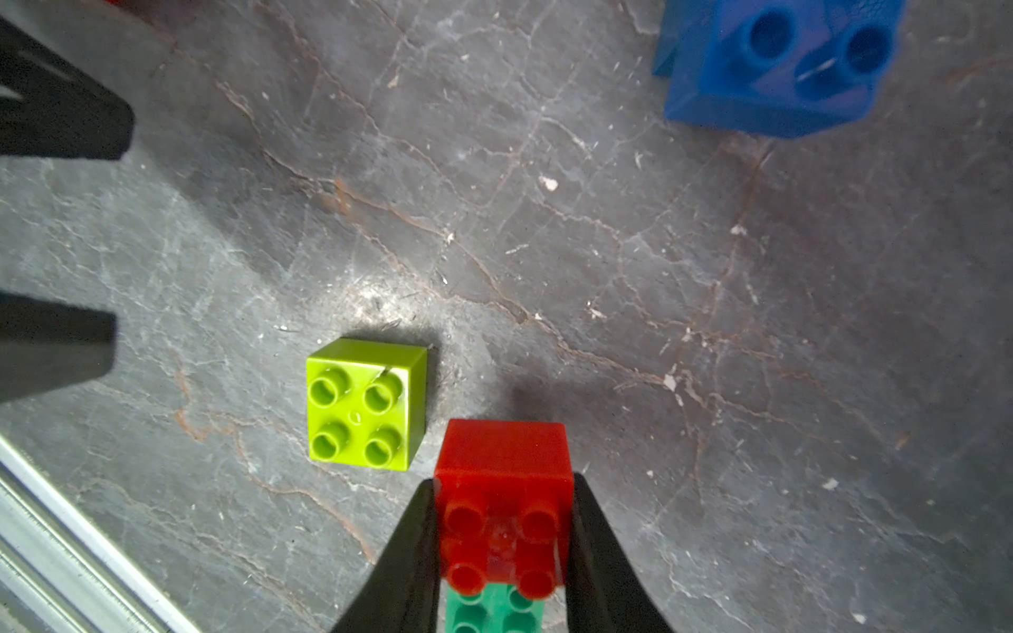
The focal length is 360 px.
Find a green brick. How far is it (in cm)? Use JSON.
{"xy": [364, 376], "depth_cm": 10.3}
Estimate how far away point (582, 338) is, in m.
0.12
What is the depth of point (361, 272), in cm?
11.7
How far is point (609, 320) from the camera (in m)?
0.11
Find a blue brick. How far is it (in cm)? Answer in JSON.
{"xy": [775, 69], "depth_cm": 6.5}
